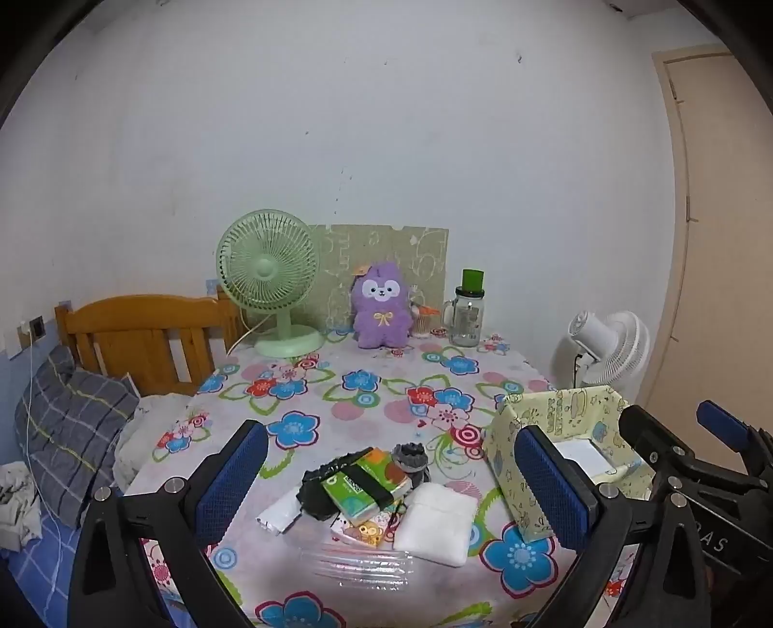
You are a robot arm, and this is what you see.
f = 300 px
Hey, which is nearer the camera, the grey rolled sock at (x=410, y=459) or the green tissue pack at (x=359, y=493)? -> The green tissue pack
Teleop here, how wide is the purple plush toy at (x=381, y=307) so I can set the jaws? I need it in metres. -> Approx. 0.139 m
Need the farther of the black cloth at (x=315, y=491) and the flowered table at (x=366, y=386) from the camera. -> The flowered table
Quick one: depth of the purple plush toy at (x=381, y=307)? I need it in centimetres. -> Approx. 69.6 cm
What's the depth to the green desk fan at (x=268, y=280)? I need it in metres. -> Approx. 0.537 m
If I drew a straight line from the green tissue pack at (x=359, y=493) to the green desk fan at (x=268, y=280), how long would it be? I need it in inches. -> Approx. 17.1 in
